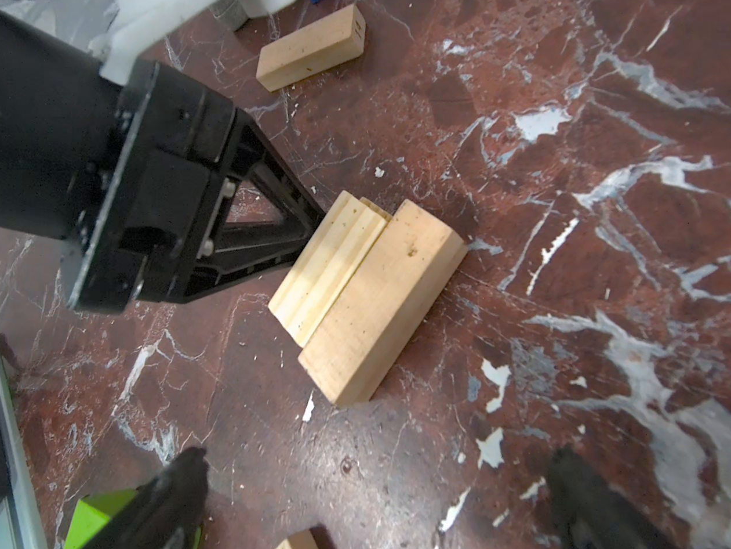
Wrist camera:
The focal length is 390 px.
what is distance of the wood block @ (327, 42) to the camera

23.6 cm

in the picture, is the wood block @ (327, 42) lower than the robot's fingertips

no

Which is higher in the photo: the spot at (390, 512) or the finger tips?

the finger tips

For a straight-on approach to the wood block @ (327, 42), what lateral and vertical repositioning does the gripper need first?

left by 2.4 cm, then up by 8.2 cm

